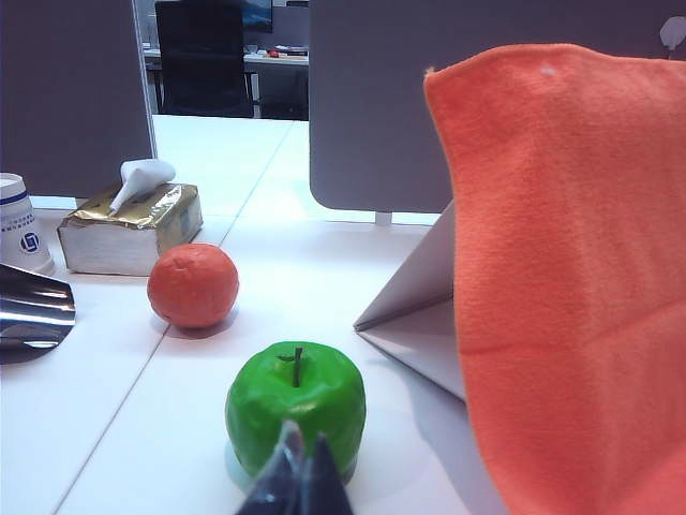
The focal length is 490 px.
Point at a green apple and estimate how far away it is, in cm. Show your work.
Location: (297, 413)
Edge pixels: (225, 418), (366, 412)
Size in the image = √((366 − 225)² + (418 − 412)²) = 141 px
Actual size ≈ 7.7 cm
Distance = focal length × actual size ÷ size in the image = 490 × 7.7 ÷ 141 = 26.8 cm
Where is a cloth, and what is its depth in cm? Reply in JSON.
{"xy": [568, 280], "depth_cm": 24.4}
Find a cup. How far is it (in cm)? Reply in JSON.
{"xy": [21, 224], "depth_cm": 46.6}
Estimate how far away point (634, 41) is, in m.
0.55
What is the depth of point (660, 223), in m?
0.29
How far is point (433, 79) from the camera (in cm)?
24.5
